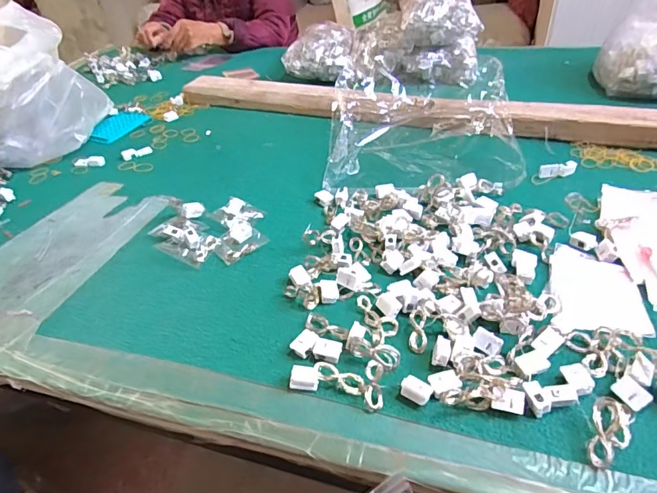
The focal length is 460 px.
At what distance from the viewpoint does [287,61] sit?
110.7 centimetres

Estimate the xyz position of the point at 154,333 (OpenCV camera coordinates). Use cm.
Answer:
(-20.3, 10.1, 53.6)

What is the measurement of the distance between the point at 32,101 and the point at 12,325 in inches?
18.18

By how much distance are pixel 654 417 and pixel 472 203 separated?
34.3cm

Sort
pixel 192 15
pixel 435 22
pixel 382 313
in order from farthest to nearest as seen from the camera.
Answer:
pixel 192 15 > pixel 435 22 > pixel 382 313

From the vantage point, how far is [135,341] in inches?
20.78

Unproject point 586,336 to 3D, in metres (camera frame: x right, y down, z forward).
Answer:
(0.266, 0.093, 0.472)

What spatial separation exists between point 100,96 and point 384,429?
0.880 metres

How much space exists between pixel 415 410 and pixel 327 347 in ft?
0.356

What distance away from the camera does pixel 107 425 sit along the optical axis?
1.019 meters

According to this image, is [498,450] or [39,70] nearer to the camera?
[498,450]

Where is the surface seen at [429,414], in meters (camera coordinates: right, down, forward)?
(0.093, 0.155, 0.422)

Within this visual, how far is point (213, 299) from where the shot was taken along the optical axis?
56.5 centimetres

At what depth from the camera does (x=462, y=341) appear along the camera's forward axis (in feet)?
1.511

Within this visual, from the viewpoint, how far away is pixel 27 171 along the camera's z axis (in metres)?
0.867

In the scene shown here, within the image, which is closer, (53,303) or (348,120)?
(53,303)

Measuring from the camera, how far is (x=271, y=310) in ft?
1.787

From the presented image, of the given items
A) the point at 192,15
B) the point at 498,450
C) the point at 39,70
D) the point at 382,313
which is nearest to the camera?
the point at 498,450

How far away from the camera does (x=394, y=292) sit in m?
0.529

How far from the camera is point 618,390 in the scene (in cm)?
41.2

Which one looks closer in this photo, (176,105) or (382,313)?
(382,313)

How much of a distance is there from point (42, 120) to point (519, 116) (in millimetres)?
880

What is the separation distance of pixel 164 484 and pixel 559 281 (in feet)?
2.889
